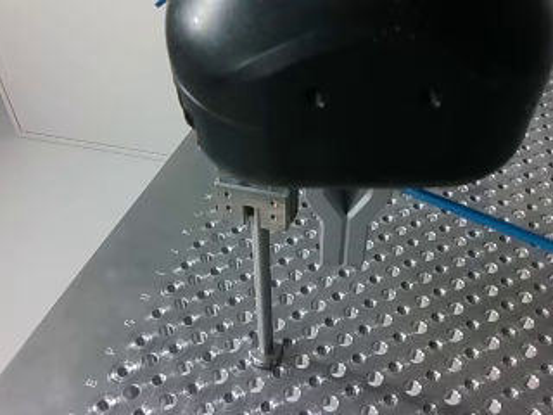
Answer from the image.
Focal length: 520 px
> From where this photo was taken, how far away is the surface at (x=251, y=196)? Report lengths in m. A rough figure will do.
0.21 m
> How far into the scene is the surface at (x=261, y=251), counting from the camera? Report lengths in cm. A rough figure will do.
23 cm
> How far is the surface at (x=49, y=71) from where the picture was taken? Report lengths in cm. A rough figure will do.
146 cm
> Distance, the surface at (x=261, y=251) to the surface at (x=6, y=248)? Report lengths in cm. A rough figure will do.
130 cm
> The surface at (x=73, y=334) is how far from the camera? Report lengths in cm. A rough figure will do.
30 cm
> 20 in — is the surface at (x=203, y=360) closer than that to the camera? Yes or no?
yes
